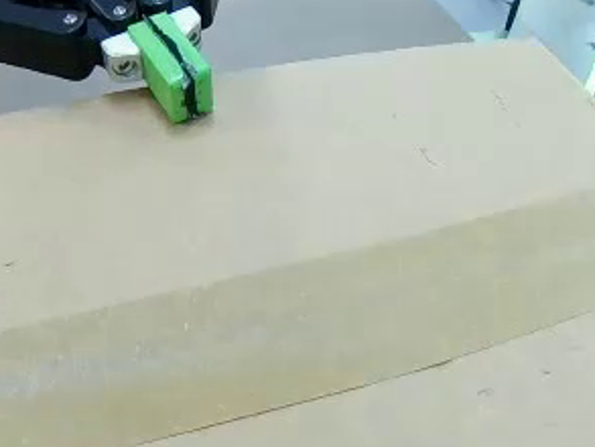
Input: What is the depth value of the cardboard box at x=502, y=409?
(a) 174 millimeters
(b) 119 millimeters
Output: (a)
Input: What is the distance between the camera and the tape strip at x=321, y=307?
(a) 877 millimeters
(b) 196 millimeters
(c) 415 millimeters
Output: (b)
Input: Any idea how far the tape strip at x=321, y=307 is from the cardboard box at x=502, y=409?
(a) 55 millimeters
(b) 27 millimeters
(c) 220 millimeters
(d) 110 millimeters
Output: (a)
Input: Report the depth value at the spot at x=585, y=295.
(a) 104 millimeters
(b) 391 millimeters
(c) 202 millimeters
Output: (c)
